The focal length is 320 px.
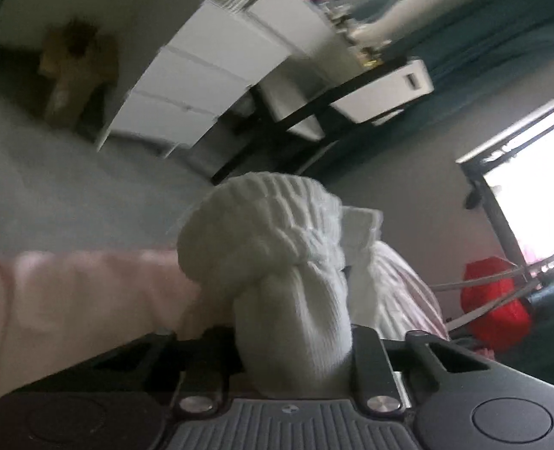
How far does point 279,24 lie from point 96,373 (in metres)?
0.944

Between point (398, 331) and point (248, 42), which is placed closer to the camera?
point (398, 331)

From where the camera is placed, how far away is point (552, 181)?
4.043 feet

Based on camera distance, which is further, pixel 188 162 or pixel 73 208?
pixel 188 162

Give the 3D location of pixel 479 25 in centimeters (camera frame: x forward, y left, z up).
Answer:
(124.6, -111.8, 113.9)

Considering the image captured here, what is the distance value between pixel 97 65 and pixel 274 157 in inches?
44.10

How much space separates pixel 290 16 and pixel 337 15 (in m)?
0.657

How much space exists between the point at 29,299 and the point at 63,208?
804 millimetres

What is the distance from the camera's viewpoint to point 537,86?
117.6 cm

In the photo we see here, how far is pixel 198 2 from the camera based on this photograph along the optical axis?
2.125 feet

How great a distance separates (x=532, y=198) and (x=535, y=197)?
0.017m

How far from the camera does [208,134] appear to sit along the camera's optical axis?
147.1cm

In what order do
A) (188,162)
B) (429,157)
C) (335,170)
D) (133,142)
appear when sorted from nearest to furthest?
1. (133,142)
2. (188,162)
3. (429,157)
4. (335,170)

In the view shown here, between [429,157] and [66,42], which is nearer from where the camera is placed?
[66,42]

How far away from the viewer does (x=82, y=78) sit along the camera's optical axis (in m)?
0.768

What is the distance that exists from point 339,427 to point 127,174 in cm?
111.9

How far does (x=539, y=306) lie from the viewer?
43.42 inches

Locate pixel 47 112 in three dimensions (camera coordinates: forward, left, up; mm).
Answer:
(785, 755, 370)

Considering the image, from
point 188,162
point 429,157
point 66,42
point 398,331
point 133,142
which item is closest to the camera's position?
point 398,331

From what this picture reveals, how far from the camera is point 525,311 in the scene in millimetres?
980

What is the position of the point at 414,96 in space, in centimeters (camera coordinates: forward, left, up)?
(115.6, -56.6, 54.3)

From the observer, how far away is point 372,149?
5.644 ft

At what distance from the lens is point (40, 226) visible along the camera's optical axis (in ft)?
2.269
